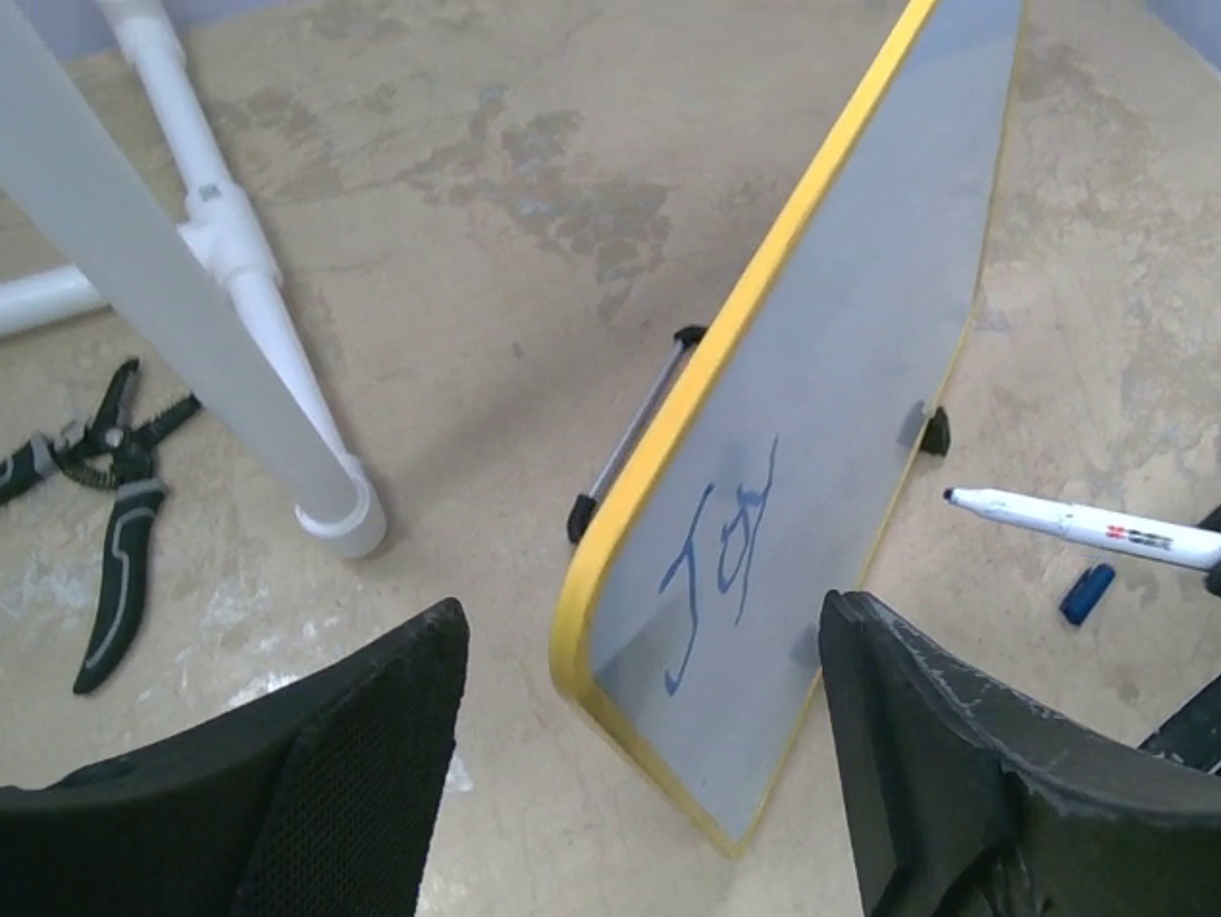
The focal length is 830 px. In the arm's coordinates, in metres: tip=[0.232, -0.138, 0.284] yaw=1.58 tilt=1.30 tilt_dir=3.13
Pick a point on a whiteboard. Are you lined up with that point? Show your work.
Whiteboard: at (742, 511)
Where the gripper would land if lowered vertically: (647, 651)
Error right in the image: about 0.024 m
Error up in the image: about 0.042 m
Image right, in the arm's axes = (cos(yaw), sin(yaw)) = (cos(1.58), sin(1.58)) = (-0.009, 1.000)
Image up, in the arm's axes = (-sin(yaw), cos(yaw)) = (-1.000, -0.009)
Move = error right * image right + error up * image up = 0.024 * (-0.009, 1.000) + 0.042 * (-1.000, -0.009) = (-0.042, 0.024) m
Target = tip + move = (0.232, -0.138) + (-0.042, 0.024) = (0.190, -0.114) m
Distance to move = sqrt((-0.042)^2 + 0.024^2) = 0.048 m
Lined up (within 0.02 m)? 0.048 >= 0.02, so no
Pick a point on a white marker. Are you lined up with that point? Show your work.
White marker: at (1156, 540)
Where the gripper would land if lowered vertically: (647, 651)
Error right in the image: about 0.122 m
Error up in the image: about 0.030 m
Image right, in the arm's axes = (cos(yaw), sin(yaw)) = (cos(1.58), sin(1.58)) = (-0.009, 1.000)
Image up, in the arm's axes = (-sin(yaw), cos(yaw)) = (-1.000, -0.009)
Move = error right * image right + error up * image up = 0.122 * (-0.009, 1.000) + 0.030 * (-1.000, -0.009) = (-0.031, 0.122) m
Target = tip + move = (0.232, -0.138) + (-0.031, 0.122) = (0.201, -0.016) m
Distance to move = sqrt((-0.031)^2 + 0.122^2) = 0.126 m
Lined up (within 0.02 m)? 0.126 >= 0.02, so no
